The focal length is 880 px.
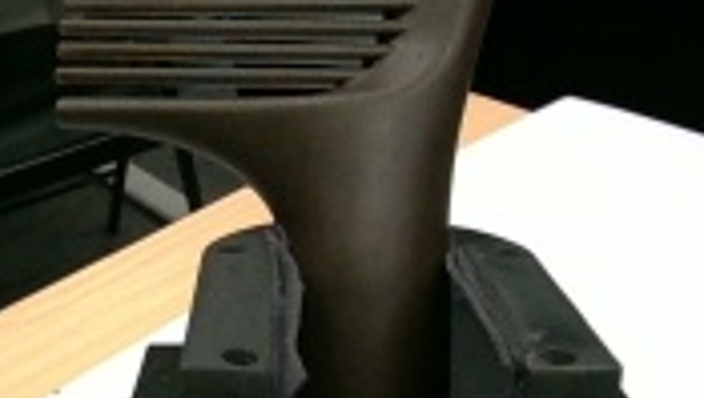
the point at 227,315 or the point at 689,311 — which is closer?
the point at 227,315

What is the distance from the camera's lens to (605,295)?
1.377ft

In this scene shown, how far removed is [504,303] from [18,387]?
36.1 centimetres

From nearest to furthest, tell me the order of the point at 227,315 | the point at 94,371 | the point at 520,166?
the point at 227,315
the point at 94,371
the point at 520,166

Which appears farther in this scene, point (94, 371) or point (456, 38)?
point (94, 371)

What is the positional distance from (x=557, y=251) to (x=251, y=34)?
1.243 feet

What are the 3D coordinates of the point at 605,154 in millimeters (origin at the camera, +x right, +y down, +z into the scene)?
(151, -25, 540)

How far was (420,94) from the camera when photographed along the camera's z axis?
8.9 centimetres

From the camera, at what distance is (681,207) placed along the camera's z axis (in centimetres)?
48.8

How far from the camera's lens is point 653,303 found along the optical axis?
414mm

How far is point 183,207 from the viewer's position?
1.664 m

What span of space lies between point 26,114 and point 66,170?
0.370 ft

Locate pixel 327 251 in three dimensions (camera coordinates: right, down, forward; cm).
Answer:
(-0.3, 0.5, 8.9)

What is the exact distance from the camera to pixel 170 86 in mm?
91

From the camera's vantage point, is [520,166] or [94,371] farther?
[520,166]

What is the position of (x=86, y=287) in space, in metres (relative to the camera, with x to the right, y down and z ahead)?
(-0.145, 0.048, 0.466)

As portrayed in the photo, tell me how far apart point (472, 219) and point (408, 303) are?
15.43 inches

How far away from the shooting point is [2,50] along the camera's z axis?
131.5 cm

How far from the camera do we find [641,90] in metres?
1.307

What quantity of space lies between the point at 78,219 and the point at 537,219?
1.386 meters

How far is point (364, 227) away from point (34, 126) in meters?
1.098

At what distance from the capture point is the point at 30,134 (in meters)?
1.085

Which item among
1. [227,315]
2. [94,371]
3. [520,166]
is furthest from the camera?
[520,166]
